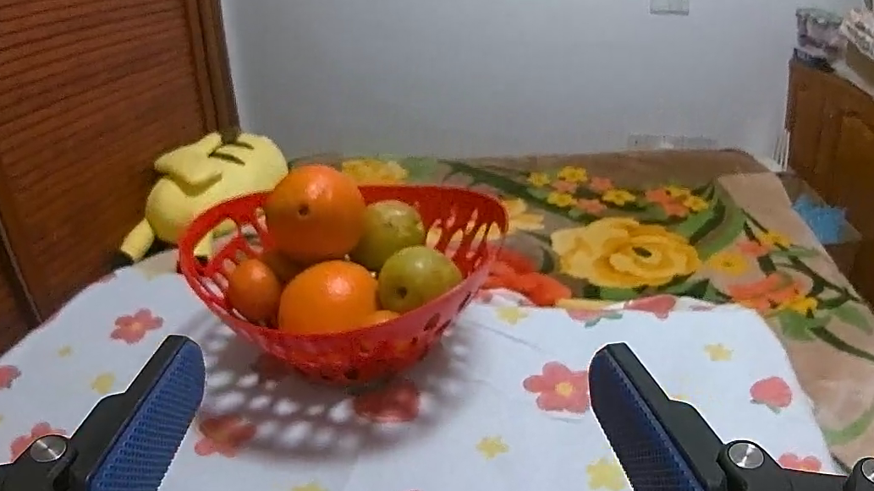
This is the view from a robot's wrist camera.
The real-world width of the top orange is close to 7 cm.
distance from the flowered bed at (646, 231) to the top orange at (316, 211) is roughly 92 cm
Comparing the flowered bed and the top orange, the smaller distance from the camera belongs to the top orange.
